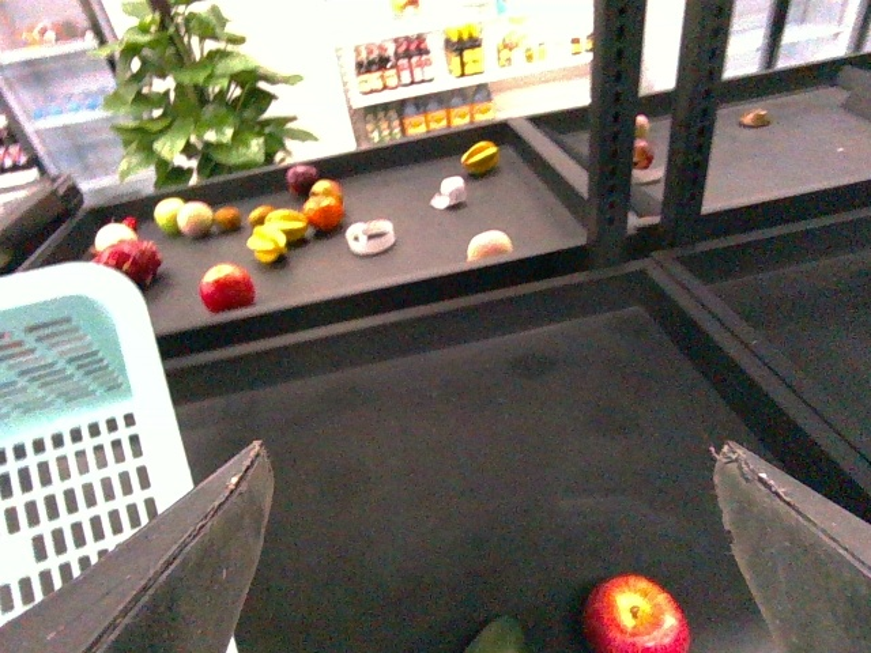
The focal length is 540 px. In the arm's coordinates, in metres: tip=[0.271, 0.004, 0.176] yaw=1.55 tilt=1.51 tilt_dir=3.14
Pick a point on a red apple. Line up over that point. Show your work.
Red apple: pixel (634, 614)
Going straight down, the gripper lands: below the image
Offset right in the image ≈ 0.088 m
Offset up in the image ≈ 0.160 m
Image right, in the arm's axes = (cos(yaw), sin(yaw)) = (cos(1.55), sin(1.55)) = (0.021, 1.000)
Image up, in the arm's axes = (-sin(yaw), cos(yaw)) = (-1.000, 0.021)
Move = offset right × image right + offset up × image up = 0.088 × (0.021, 1.000) + 0.160 × (-1.000, 0.021) = (-0.158, 0.091) m
New position = tip + move = (0.271, 0.004) + (-0.158, 0.091) = (0.113, 0.095) m
Length of the move = √((-0.158)² + 0.091²) = 0.182 m
Lined up before the move (within 0.02 m)? 0.182 ≥ 0.02, so no
